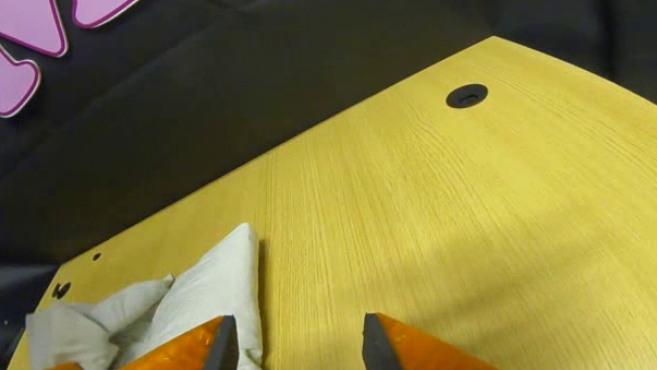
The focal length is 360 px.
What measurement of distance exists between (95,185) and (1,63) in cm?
29.3

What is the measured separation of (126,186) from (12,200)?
25.8cm

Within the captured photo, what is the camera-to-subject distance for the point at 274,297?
1.112 ft

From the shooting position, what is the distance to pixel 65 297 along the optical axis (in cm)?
56.2

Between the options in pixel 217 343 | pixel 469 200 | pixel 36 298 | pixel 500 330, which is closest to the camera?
pixel 217 343

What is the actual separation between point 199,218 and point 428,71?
1.463ft

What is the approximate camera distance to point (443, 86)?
1.505 feet

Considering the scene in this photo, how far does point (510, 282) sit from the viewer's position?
23.7cm

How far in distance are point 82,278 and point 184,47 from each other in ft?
1.91

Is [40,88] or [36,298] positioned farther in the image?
[36,298]

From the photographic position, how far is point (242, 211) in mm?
482

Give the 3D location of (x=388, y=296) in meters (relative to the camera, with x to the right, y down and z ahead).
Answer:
(0.053, 0.107, 0.281)

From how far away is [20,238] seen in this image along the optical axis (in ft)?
1.73

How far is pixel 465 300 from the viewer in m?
0.25

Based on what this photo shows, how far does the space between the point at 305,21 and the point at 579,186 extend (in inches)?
15.15

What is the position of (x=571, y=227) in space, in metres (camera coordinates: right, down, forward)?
(0.200, 0.041, 0.233)

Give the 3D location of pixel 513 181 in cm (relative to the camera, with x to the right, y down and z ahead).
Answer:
(17.5, -0.2, 29.7)

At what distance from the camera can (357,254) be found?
1.094 ft

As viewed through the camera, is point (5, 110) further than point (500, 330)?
Yes

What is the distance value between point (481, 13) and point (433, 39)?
10.6cm

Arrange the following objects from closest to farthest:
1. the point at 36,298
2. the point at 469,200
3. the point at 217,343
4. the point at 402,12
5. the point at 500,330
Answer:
the point at 217,343
the point at 500,330
the point at 469,200
the point at 402,12
the point at 36,298

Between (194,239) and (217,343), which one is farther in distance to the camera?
(194,239)

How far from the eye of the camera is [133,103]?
0.43 meters
